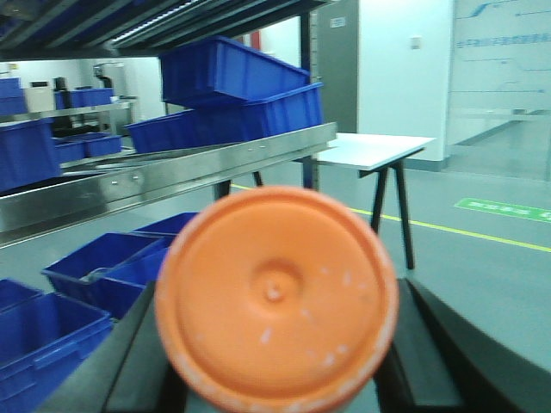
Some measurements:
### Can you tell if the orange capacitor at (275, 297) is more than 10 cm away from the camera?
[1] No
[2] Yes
1

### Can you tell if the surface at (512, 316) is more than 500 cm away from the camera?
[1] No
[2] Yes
1

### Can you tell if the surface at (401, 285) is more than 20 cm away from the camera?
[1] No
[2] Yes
1

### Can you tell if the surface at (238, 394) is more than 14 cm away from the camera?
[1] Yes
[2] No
2

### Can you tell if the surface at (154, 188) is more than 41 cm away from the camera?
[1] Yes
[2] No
1

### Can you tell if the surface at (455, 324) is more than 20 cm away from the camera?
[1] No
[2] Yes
1

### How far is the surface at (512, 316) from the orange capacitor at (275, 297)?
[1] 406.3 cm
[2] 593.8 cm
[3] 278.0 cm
3

